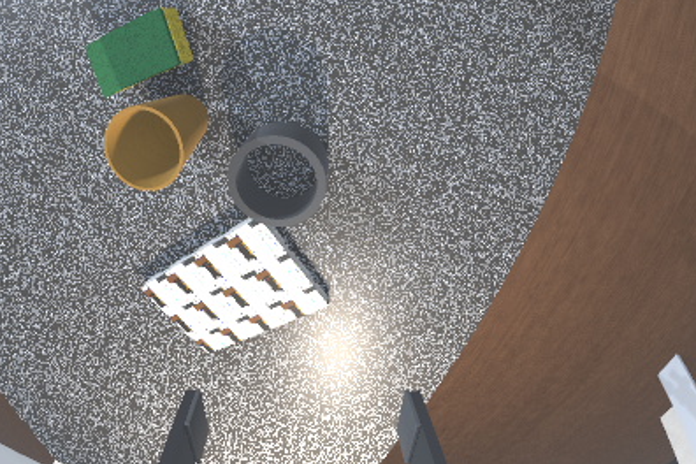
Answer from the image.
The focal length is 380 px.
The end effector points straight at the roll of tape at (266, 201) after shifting 3.8 centimeters to the left and 2.4 centimeters up.
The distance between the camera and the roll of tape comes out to 38.4 centimeters.
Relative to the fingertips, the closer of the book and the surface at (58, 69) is the book.
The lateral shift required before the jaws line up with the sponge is 14.7 centimeters to the left.
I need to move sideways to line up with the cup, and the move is 14.9 centimeters to the left.
